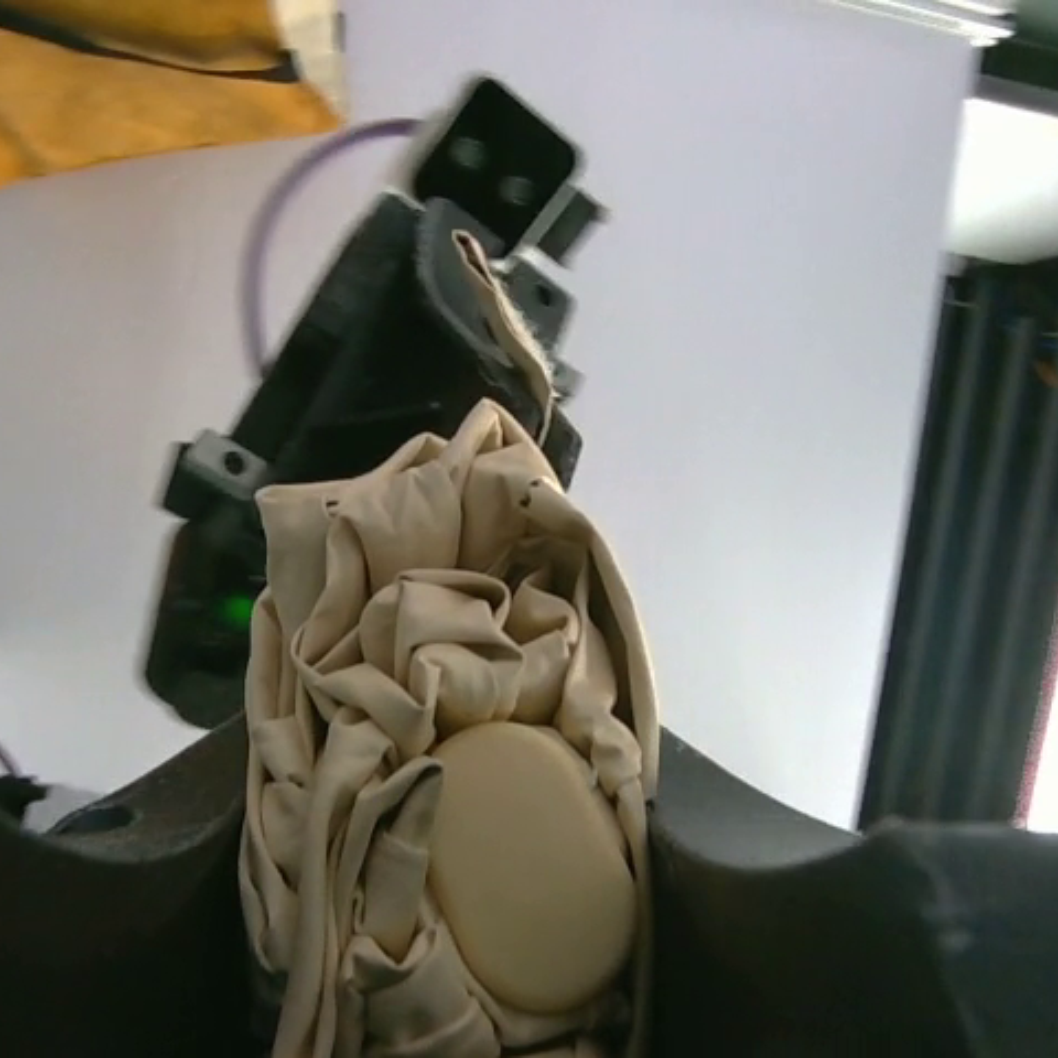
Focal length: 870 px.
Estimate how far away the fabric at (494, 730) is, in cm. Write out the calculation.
Real size ~ 4.1 cm
Edge pixels: (250, 730), (657, 730)
Size in pixels = 657 - 250 = 407 px
Distance from the camera = focal length * real size / size in pixels = 870 * 4.1 / 407 = 8.8 cm
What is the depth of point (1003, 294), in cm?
221.5
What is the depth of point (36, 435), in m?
0.756
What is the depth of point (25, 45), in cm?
54.9
